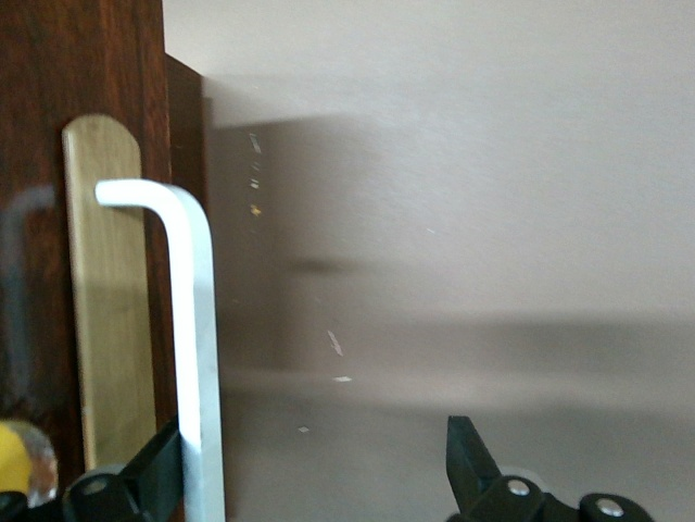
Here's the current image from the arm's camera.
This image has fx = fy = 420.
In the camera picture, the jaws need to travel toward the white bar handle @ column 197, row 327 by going up.
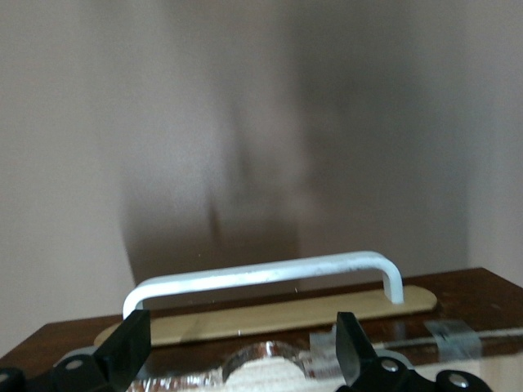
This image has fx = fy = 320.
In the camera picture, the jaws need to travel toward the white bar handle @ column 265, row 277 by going up.
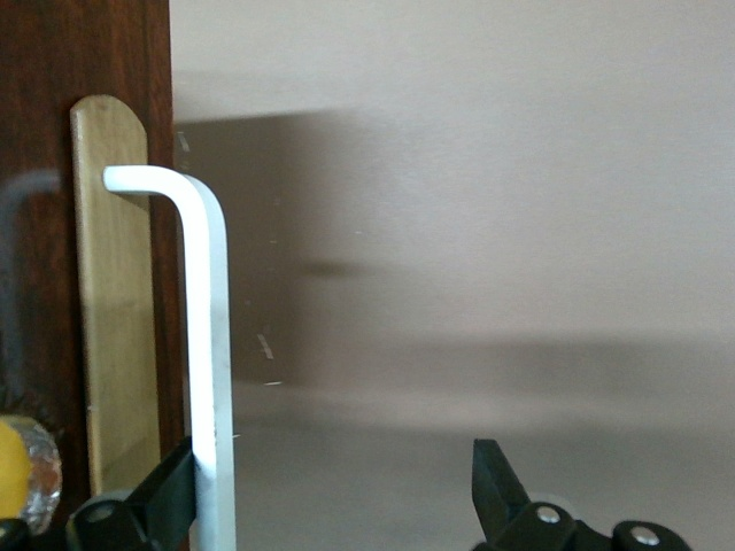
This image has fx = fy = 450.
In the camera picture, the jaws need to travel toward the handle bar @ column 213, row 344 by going up.
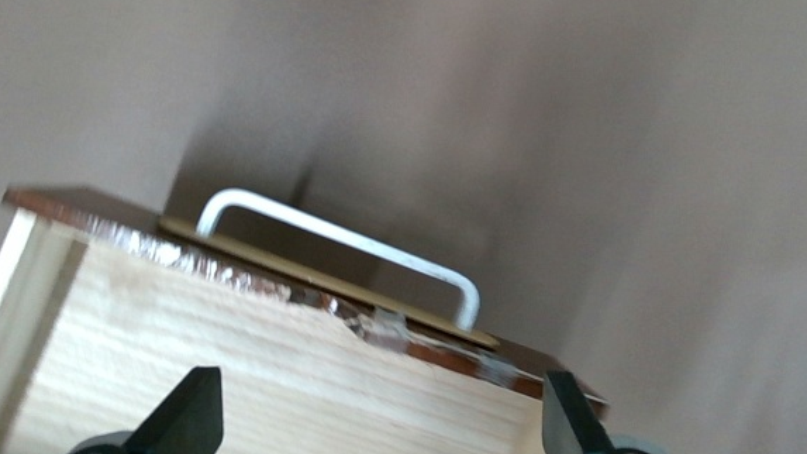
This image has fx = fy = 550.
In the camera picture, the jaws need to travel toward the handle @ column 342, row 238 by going up.
